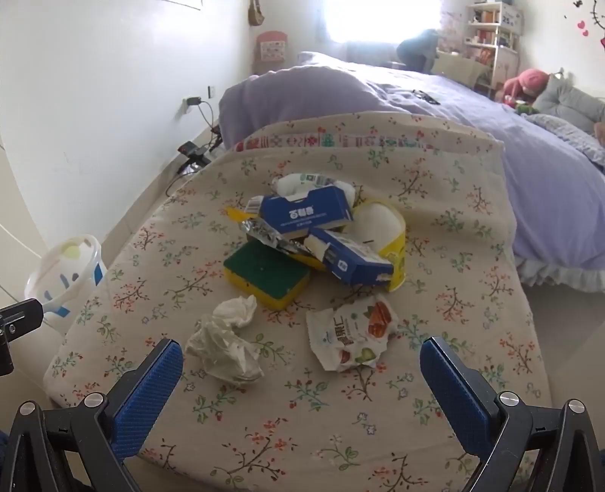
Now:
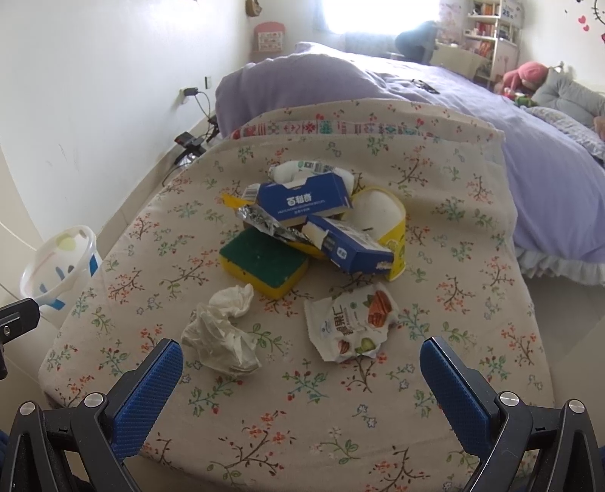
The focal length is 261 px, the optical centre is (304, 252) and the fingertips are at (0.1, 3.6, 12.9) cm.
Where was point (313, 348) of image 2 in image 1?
[314, 358]
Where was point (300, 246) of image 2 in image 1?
[302, 258]
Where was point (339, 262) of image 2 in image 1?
[340, 274]
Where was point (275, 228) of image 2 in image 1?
[277, 240]
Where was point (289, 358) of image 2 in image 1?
[291, 367]
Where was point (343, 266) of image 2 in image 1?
[343, 278]
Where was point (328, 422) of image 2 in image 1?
[329, 430]
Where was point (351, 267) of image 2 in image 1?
[351, 279]
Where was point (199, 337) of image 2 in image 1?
[203, 346]
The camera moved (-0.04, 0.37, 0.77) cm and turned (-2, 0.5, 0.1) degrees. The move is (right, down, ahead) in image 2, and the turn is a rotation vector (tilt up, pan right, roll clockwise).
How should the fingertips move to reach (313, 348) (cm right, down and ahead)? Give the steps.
Match in image 1: (314, 358)
Lens distortion: small
With the camera's turn undone = (314, 358) rotated by (2, -0.5, -0.1) degrees = (312, 347)
Parallax in x = 312 - 313 = -1 px, too small to triangulate
Depth ~ 25.5 cm
Right of the camera ~ 0.9 cm
Down from the camera ~ 9.8 cm
Offset = (right, down, depth) - fingertips = (0.9, 9.8, 25.5) - (0.1, 3.6, 12.9) = (0.8, 6.2, 12.6) cm
If I closed now, would that point be between the fingertips? no
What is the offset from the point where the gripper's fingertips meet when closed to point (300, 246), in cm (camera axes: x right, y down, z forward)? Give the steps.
Match in image 1: (302, 258)
Lens distortion: small
With the camera's turn undone = (302, 258) rotated by (2, -0.5, -0.1) degrees = (300, 249)
Parallax in y = 249 - 246 = 3 px, too small to triangulate
Depth ~ 30.5 cm
Right of the camera = (x - centre x) * depth / focal length = (300 - 304) * 30.5 / 261 = -0.5 cm
Down from the camera = (y - centre y) * depth / focal length = (246 - 252) * 30.5 / 261 = -0.7 cm
Offset = (right, down, depth) - fingertips = (-0.5, -0.7, 30.5) - (0.1, 3.6, 12.9) = (-0.6, -4.3, 17.6) cm
If I closed now, would that point be between the fingertips? no
